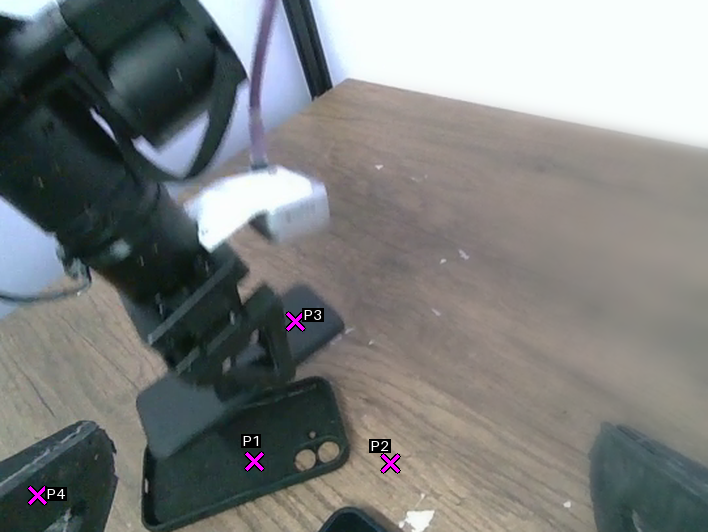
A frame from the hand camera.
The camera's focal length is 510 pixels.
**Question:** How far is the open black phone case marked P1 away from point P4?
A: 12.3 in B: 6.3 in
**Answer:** A

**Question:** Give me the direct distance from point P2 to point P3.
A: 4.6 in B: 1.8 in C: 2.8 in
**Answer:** A

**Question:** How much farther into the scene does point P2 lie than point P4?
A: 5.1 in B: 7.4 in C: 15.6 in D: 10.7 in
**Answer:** D

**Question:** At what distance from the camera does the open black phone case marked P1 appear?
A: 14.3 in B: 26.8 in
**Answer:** A

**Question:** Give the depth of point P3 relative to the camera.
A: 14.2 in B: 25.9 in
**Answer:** A

